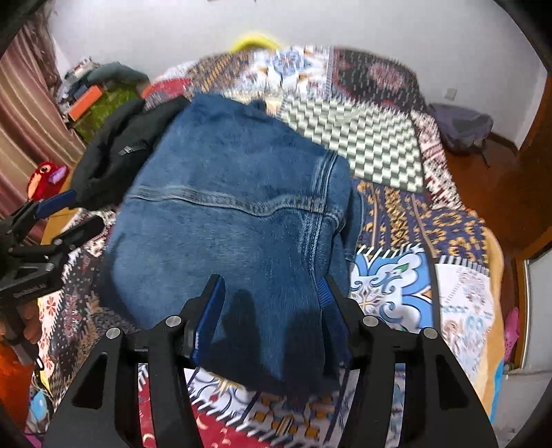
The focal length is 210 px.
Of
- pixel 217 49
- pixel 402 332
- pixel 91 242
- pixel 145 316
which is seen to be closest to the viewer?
pixel 402 332

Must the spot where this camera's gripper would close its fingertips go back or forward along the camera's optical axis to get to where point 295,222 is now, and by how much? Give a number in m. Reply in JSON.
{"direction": "forward", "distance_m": 0.037}

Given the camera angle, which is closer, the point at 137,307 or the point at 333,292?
the point at 333,292

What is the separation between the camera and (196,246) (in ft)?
0.54

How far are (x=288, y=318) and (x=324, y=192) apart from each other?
0.11 m

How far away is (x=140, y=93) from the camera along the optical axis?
1206mm

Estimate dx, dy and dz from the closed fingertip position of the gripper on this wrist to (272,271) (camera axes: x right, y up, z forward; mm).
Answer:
(1, 5, 19)

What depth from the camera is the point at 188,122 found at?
224 millimetres

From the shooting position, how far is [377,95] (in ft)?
1.12

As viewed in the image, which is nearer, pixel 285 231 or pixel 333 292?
pixel 333 292

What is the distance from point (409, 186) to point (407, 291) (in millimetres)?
189

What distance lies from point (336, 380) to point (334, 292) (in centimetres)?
7.4

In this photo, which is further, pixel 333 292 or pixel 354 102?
pixel 354 102

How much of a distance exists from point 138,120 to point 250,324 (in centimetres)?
40.0

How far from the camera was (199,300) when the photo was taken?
8.8 cm

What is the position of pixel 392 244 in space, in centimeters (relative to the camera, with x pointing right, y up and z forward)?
(14.1, -1.9, 21.2)

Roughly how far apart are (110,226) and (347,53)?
63.6 cm

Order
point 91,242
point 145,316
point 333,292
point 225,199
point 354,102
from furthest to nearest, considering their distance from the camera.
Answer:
point 354,102 → point 91,242 → point 225,199 → point 145,316 → point 333,292

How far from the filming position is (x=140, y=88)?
1.16 meters

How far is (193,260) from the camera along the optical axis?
0.16m

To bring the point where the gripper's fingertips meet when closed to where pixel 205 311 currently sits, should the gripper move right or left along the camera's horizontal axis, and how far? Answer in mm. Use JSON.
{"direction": "left", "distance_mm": 28}

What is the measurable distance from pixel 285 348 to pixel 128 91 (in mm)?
1811

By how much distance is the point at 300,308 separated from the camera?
13.1 centimetres

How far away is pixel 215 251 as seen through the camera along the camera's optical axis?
0.531 ft

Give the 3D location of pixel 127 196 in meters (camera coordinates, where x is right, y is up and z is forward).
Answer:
(-0.160, 0.036, 0.201)

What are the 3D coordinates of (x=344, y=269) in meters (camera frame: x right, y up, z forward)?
(0.062, -0.034, 0.165)

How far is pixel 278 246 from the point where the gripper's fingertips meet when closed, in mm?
37
